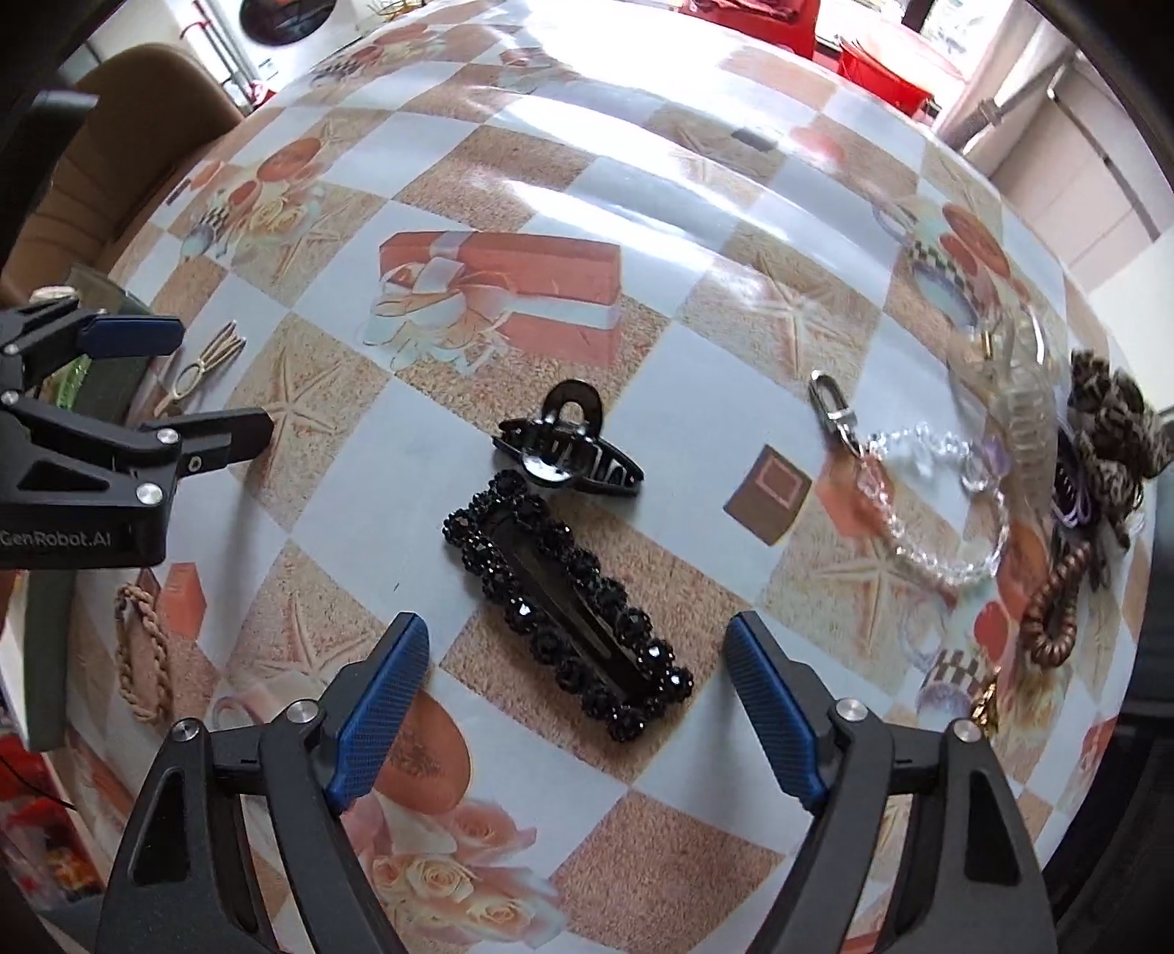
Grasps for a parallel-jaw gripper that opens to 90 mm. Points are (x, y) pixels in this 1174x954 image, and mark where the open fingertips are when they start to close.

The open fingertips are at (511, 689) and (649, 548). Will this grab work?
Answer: Yes

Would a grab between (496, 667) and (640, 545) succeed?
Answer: Yes

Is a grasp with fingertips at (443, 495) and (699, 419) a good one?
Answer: Yes

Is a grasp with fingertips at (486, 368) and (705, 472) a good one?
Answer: Yes

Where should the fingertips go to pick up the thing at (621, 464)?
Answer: [[455, 503], [677, 402]]

